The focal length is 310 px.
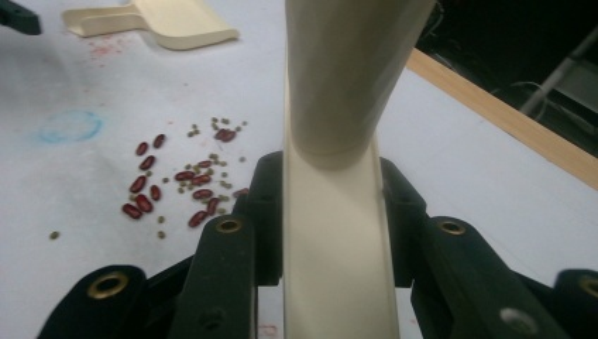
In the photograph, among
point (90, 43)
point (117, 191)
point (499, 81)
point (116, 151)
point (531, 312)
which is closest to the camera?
point (531, 312)

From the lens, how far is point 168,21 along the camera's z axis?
416 mm

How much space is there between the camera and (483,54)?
5.248 feet

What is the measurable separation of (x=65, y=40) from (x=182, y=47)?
135mm

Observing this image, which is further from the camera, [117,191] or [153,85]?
[153,85]

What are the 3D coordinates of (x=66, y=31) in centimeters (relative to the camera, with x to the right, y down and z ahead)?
(-28.2, -16.7, 37.0)

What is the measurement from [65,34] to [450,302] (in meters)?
0.477

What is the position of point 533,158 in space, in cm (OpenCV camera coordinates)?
(26.0, -1.1, 33.6)

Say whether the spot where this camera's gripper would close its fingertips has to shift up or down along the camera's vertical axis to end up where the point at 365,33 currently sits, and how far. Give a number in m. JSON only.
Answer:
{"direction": "up", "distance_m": 0.033}

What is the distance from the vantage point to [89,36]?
0.369 m

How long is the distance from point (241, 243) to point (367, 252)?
3.1 centimetres

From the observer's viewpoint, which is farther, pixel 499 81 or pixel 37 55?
pixel 499 81

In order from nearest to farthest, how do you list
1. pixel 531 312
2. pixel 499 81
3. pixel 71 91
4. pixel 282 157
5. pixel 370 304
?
pixel 531 312, pixel 370 304, pixel 282 157, pixel 71 91, pixel 499 81

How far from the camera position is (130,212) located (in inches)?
9.00

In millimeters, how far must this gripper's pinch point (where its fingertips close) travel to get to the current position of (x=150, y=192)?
182

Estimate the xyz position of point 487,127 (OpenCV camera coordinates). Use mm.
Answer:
(223, -49, 360)

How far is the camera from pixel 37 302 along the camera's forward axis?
186mm

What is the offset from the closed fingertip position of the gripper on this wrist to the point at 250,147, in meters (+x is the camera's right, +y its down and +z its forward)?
(-0.054, -0.027, 0.178)

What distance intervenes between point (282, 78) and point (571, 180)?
0.334 m

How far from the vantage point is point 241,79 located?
35.7cm

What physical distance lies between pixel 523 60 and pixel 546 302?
1787 millimetres

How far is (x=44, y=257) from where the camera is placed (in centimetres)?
20.3

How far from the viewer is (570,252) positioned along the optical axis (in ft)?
0.864

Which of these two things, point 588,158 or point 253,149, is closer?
point 253,149

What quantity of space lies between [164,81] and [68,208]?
16.9 centimetres

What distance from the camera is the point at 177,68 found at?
0.354m

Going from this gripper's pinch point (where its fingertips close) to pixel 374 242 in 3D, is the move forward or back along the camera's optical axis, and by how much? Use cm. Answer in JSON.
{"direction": "back", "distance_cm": 3.5}
